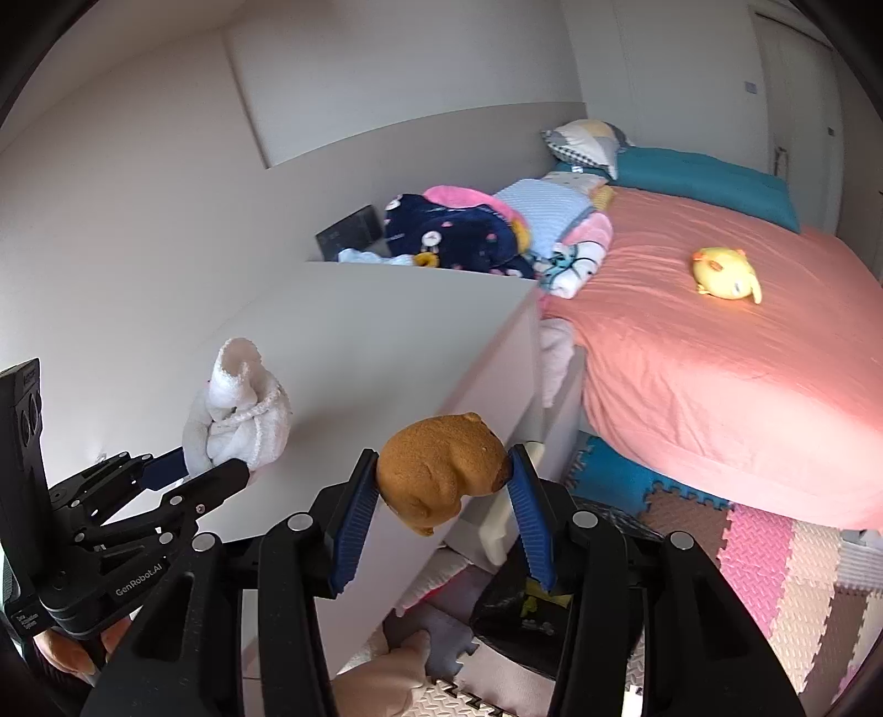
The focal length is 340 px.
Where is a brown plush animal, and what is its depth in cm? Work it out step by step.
Position in the image: (442, 459)
Endpoints: (386, 502), (491, 431)
Size in the image = √((491 - 386)² + (502 - 431)²) = 127 px
Actual size ≈ 4.2 cm
Depth = focal length × actual size / size in the image = 340 × 4.2 / 127 = 11.2 cm
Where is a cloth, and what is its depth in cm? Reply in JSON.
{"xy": [240, 414], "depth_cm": 14.8}
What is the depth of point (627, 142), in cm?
141.7
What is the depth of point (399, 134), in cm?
71.2
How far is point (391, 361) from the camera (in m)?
0.326
